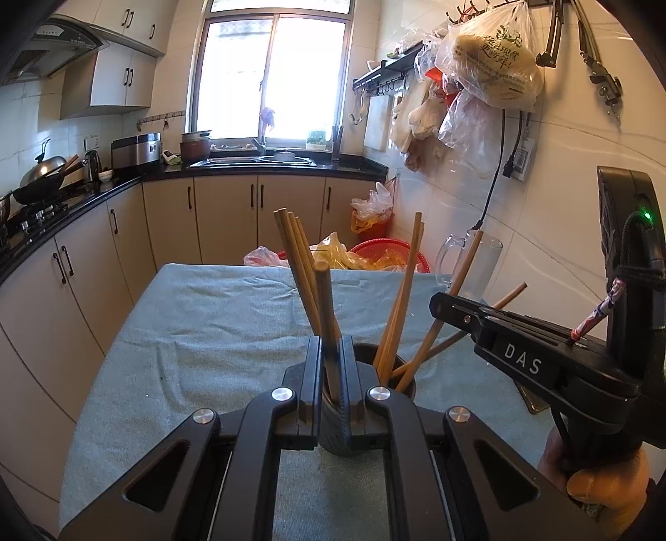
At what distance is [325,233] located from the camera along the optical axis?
1.485 meters

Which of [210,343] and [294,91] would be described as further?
[294,91]

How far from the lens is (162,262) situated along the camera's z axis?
4.615 ft

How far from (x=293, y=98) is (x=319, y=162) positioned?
62.1cm

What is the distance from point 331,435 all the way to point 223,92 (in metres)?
2.116

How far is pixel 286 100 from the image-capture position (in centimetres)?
153.6

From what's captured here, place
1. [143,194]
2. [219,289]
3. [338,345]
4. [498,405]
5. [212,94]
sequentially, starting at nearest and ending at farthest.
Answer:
[338,345] → [498,405] → [219,289] → [143,194] → [212,94]

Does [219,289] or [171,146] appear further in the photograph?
[171,146]

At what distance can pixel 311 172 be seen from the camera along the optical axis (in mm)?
1284

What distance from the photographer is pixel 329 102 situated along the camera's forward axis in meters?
1.588

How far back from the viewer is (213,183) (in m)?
1.218

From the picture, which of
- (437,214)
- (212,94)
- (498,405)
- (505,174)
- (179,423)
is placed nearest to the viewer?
(179,423)

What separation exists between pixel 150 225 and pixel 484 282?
165.2 cm

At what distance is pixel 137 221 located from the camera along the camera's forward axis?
3.696 feet

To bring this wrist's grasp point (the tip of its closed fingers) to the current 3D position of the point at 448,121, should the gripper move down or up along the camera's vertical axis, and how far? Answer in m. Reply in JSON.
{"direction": "up", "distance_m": 0.452}

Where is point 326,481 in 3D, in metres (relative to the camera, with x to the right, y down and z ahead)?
(-0.004, 0.200, 0.192)

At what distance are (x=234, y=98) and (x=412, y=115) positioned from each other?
143.4 centimetres

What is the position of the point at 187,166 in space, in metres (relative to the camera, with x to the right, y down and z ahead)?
(-0.869, -0.672, 1.267)

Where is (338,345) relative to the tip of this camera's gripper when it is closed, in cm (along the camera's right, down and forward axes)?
(0.4, -0.4, -1.6)

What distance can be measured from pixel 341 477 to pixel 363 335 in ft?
0.718

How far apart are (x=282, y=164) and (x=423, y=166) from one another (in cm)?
73.7

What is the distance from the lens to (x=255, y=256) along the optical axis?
84.6 centimetres

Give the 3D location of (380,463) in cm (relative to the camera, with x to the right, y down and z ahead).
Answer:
(5.2, 19.6, 21.3)

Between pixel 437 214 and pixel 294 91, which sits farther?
pixel 294 91

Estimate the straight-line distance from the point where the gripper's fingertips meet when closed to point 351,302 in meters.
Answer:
0.320

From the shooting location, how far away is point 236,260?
4.879 feet

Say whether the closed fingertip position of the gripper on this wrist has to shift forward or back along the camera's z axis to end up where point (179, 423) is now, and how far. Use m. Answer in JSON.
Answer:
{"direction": "forward", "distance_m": 0.081}
